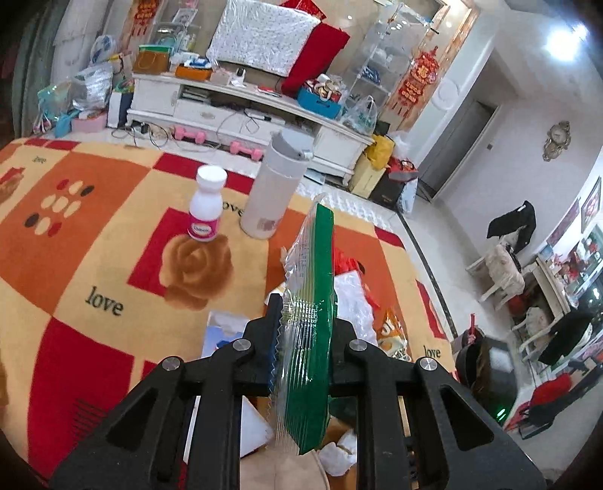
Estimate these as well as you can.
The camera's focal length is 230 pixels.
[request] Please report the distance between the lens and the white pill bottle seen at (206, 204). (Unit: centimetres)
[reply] The camera is 29.3 cm from the white pill bottle seen at (206, 204).
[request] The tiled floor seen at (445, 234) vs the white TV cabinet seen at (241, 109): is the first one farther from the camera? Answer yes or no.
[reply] Yes.
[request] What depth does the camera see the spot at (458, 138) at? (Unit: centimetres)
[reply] About 310.6 cm from the camera.
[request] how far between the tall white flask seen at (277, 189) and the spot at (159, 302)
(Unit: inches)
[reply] Straight line: 8.7 in.
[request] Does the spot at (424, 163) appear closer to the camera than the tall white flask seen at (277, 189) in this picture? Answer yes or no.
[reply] No.
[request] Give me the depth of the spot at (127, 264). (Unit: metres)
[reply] It's 0.247 m away.
